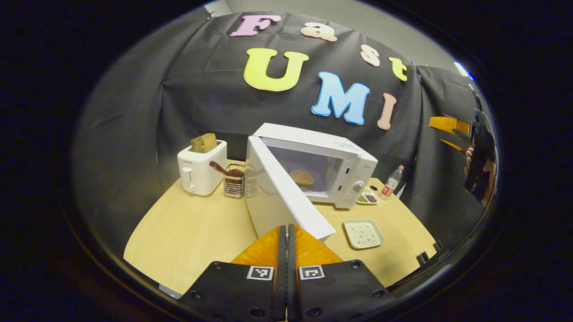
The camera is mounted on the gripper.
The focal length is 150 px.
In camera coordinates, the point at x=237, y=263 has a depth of 72 millimeters.
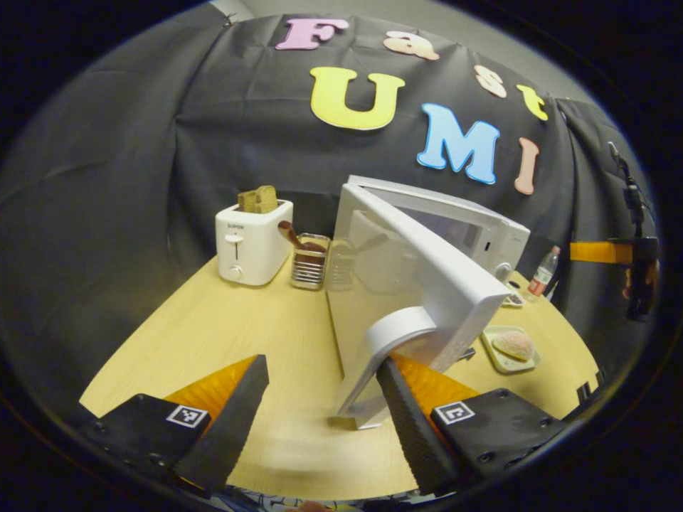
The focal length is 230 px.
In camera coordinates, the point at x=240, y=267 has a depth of 449 millimeters.
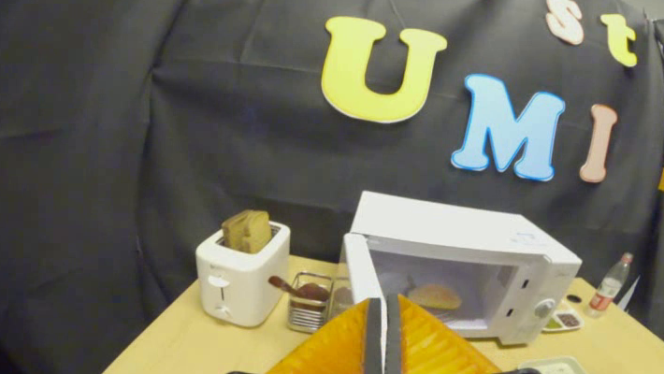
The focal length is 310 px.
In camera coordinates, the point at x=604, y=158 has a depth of 744 millimeters.
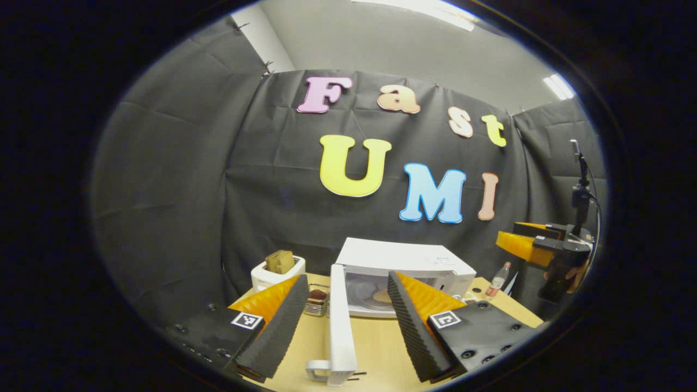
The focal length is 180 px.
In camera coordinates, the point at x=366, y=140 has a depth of 847 millimeters.
